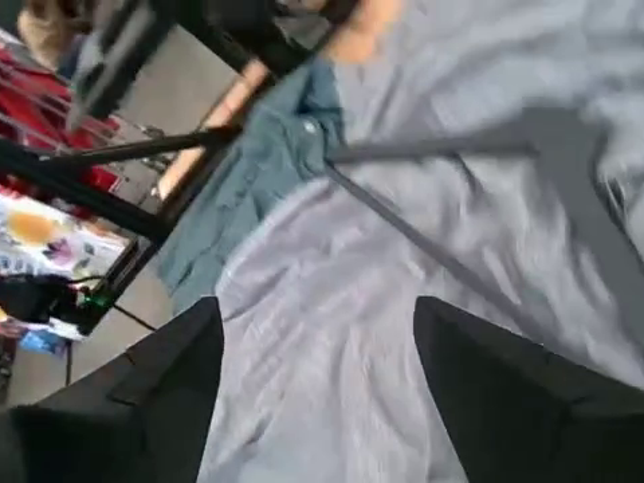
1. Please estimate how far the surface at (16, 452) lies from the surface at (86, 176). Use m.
About 0.708 m.
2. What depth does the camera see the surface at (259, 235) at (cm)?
About 52.3 cm.
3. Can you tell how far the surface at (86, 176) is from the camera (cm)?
About 64.4 cm.
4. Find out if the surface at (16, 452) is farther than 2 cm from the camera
Yep.
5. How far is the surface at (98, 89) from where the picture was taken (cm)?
About 93.2 cm.
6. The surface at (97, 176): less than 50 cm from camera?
Nope.
